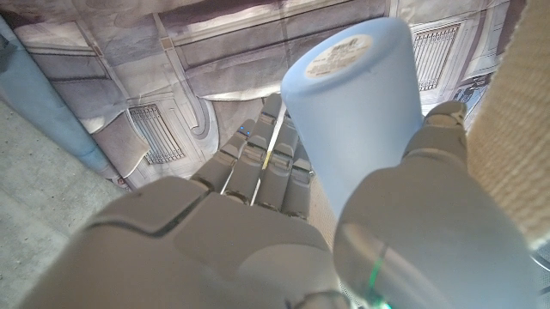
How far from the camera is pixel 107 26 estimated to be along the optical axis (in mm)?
460

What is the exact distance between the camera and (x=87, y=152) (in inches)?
22.07

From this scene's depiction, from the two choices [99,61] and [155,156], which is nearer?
[99,61]

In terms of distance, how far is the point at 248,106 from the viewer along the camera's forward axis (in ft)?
1.96

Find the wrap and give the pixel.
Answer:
[526, 103]

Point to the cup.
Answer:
(361,112)

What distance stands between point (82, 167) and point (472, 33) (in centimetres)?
127.0

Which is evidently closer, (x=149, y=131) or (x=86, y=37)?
(x=86, y=37)

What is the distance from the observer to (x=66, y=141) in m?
0.52

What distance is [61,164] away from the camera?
0.53m

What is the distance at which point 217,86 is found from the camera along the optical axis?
1.845ft

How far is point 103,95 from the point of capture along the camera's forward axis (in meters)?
0.53

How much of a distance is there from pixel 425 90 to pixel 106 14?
3.210 ft

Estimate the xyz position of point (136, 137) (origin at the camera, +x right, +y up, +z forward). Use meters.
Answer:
(-0.464, 0.071, 0.624)

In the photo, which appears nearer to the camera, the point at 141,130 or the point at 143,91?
the point at 143,91

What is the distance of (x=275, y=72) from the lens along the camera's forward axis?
55.6 cm

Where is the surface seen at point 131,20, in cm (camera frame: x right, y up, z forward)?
(-35.0, 31.2, 45.7)

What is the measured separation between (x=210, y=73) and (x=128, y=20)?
20.5 centimetres

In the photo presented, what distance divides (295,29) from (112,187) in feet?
2.51
